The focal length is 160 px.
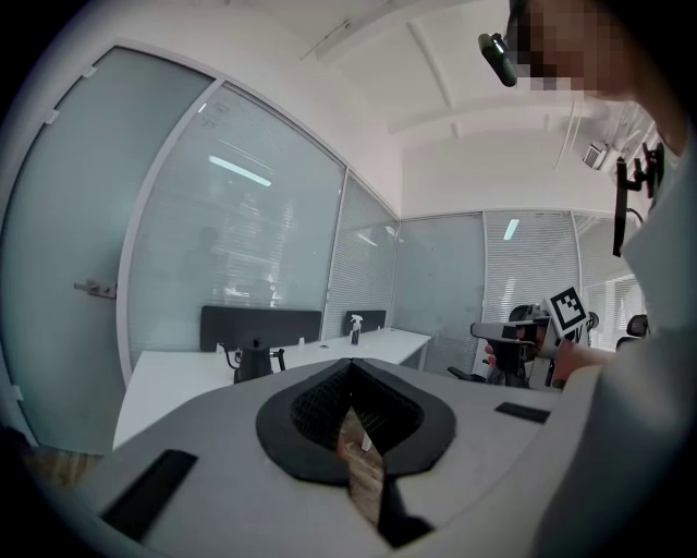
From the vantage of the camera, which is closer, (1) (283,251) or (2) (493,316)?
(1) (283,251)

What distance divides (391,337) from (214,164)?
2036mm

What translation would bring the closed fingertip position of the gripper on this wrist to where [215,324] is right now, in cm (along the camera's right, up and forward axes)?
(-70.6, -18.5, 58.8)

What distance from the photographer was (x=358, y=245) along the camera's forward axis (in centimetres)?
164.9

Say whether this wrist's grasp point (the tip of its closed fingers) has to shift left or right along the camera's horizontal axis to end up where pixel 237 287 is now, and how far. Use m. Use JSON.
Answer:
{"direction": "left", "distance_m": 0.640}

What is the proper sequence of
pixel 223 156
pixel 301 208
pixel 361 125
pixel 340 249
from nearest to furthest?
1. pixel 223 156
2. pixel 301 208
3. pixel 340 249
4. pixel 361 125

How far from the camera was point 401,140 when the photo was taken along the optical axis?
2.376 m

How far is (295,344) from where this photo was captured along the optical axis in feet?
3.588

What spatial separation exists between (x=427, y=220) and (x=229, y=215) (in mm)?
2281

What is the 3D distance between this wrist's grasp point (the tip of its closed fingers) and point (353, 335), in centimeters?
124.9

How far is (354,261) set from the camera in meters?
1.599

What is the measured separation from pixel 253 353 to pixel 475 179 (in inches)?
115.36

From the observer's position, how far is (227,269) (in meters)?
0.775

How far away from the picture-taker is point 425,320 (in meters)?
1.979

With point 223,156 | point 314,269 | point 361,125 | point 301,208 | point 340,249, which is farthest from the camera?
point 361,125

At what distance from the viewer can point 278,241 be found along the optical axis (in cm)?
100.2

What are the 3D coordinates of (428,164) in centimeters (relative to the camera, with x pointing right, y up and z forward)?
(126.4, 183.9, 218.4)

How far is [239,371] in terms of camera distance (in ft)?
1.660

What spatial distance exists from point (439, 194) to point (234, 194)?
2.443 m

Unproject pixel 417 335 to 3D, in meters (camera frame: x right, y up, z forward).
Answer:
(0.843, -0.708, 1.901)

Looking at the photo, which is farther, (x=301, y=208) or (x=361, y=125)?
(x=361, y=125)

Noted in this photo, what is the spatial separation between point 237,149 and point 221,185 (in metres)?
0.262

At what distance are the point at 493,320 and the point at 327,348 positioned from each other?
5.970ft

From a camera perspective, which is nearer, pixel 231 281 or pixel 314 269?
pixel 231 281

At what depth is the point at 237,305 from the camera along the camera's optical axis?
2.718 feet

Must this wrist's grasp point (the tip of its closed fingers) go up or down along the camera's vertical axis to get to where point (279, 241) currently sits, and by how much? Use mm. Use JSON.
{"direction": "up", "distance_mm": 294}

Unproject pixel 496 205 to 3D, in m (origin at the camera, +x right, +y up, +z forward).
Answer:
(1.863, 0.930, 1.584)
